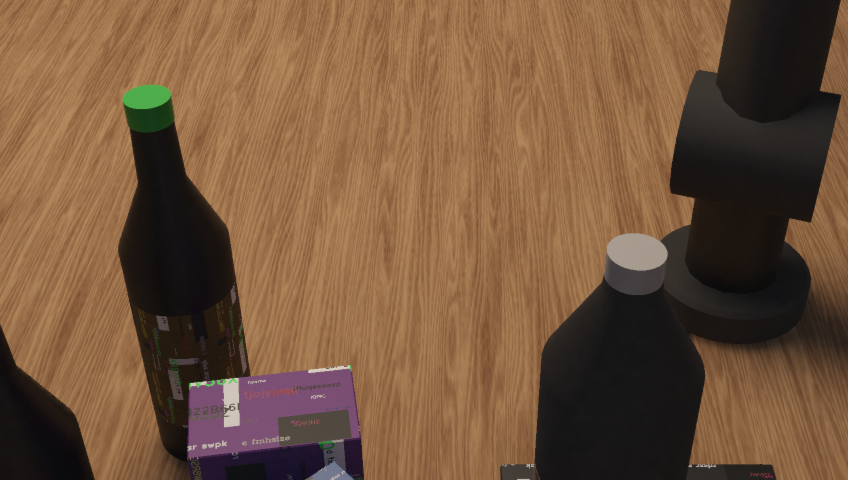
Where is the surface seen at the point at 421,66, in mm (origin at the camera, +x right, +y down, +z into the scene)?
(-3, -206, 1352)

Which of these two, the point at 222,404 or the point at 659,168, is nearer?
the point at 222,404

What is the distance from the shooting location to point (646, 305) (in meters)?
0.569

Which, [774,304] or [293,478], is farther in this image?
[774,304]

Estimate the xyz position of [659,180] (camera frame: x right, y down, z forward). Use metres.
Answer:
(0.240, -0.061, 1.158)

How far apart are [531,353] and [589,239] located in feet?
0.557

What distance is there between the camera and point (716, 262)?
0.952 metres

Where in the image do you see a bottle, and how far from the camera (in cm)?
(176, 271), 75.4 cm

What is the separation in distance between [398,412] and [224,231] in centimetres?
22.4

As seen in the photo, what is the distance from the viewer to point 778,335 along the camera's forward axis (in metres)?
0.964

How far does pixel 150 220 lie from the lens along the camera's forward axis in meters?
0.746

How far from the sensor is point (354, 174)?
117.4 cm

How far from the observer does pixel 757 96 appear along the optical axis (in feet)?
2.827

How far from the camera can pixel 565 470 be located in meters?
0.621

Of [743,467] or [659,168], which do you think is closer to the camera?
[743,467]

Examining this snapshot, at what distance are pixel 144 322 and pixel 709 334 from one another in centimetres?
46.9

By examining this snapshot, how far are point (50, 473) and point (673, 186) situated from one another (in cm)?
53.0

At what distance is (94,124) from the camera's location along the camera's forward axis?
1.259 meters
